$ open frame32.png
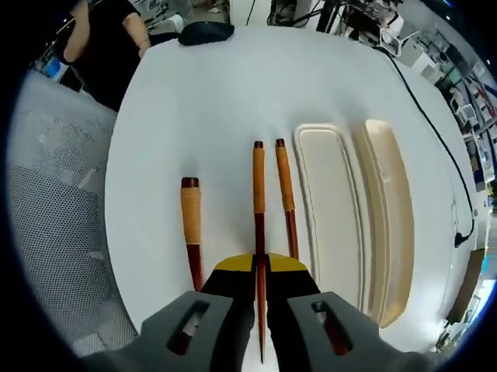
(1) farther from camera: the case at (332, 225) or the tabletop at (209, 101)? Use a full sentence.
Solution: Of the case at (332, 225) and the tabletop at (209, 101), the camera is farther from the tabletop.
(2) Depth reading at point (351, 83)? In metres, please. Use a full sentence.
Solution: By my estimate, point (351, 83) is 0.188 m from the camera.
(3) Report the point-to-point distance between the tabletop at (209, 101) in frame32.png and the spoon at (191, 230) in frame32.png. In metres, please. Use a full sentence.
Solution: The distance separating the tabletop at (209, 101) in frame32.png and the spoon at (191, 230) in frame32.png is roughly 0.136 m.
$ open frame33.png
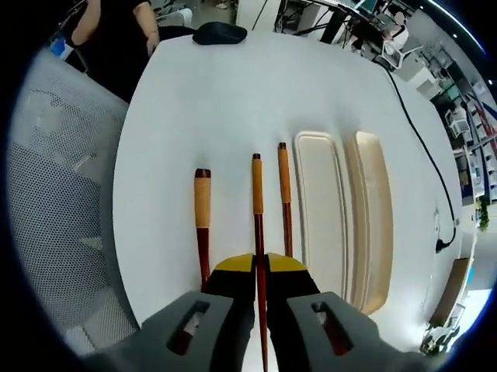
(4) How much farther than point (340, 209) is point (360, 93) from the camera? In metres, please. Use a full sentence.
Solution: The camera's distance to point (360, 93) is greater than its distance to point (340, 209) by 0.059 m.
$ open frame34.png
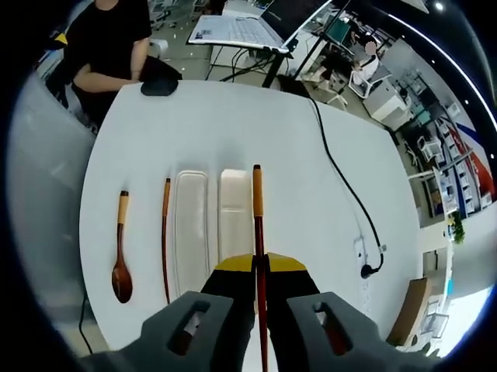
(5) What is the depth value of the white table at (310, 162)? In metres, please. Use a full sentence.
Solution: The estimated depth of the white table at (310, 162) from the camera is 0.363 m.
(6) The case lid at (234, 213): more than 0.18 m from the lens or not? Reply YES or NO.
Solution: YES
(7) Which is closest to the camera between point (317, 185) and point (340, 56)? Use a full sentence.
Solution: Between point (317, 185) and point (340, 56), the lens is nearest to point (317, 185).
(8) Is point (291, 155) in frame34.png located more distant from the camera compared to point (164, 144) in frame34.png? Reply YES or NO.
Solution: YES
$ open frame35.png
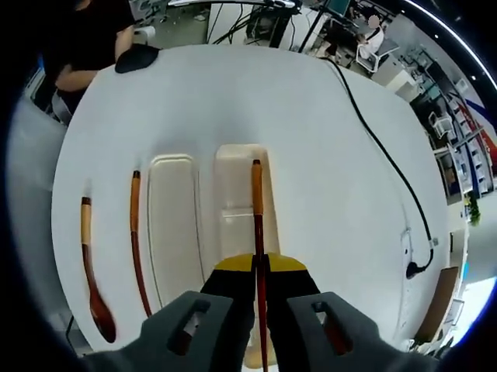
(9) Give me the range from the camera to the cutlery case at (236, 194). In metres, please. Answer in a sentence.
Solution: The distance from the camera to the cutlery case at (236, 194) comes out to 0.162 m.
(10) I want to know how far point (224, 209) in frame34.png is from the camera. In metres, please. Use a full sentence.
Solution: The camera sees point (224, 209) in frame34.png at a depth of 0.263 m.
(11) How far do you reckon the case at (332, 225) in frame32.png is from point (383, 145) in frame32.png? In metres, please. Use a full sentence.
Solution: From the case at (332, 225) in frame32.png to point (383, 145) in frame32.png it is 0.117 m.
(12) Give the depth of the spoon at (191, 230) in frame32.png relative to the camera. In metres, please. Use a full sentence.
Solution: From the lens, the spoon at (191, 230) in frame32.png is about 0.120 m away.
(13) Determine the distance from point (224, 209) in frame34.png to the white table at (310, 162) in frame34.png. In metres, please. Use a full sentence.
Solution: A straight line from point (224, 209) in frame34.png to the white table at (310, 162) in frame34.png would be 0.223 m long.
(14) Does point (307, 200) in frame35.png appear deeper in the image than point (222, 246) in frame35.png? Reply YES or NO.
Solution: YES
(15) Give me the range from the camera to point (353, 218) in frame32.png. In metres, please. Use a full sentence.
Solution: Point (353, 218) in frame32.png lies at roughly 0.140 m from the camera.
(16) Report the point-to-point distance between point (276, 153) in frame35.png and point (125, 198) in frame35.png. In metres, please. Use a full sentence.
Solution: The vector from point (276, 153) in frame35.png to point (125, 198) in frame35.png has a length of 0.181 m.
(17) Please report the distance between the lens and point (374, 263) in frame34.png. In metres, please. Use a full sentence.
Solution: Point (374, 263) in frame34.png lies at roughly 0.328 m from the camera.
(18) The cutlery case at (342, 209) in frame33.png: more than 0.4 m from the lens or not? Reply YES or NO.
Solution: NO
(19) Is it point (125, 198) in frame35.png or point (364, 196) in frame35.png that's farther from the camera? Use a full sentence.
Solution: Between point (125, 198) in frame35.png and point (364, 196) in frame35.png, the more distant from the lens is point (364, 196) in frame35.png.
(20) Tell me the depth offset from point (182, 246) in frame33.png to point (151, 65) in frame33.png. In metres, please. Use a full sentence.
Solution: Seen from the camera, point (151, 65) in frame33.png lies further off than point (182, 246) in frame33.png by about 0.044 m.
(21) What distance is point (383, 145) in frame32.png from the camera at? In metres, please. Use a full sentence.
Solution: The distance from the camera to point (383, 145) in frame32.png is 0.149 m.
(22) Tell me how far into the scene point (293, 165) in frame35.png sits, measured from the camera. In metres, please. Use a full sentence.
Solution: Point (293, 165) in frame35.png appears at a camera distance of 0.190 m.
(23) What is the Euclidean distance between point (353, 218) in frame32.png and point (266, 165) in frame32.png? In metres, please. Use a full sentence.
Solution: The actual distance between point (353, 218) in frame32.png and point (266, 165) in frame32.png is close to 0.101 m.
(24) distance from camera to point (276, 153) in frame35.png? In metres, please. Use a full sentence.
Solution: Point (276, 153) in frame35.png appears at a camera distance of 0.189 m.
